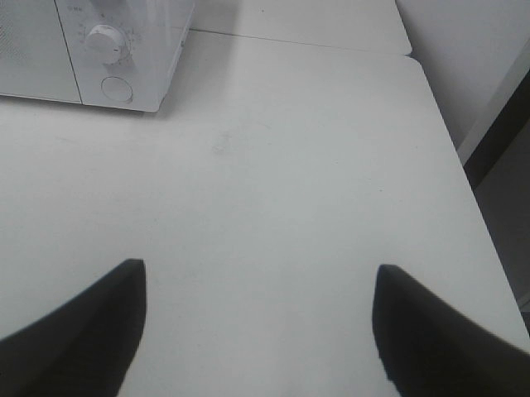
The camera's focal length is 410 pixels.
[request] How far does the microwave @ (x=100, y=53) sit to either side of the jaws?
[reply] Left: 0.166 m.
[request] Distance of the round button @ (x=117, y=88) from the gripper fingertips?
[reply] About 0.435 m.
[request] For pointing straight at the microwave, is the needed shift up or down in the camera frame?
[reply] Up.
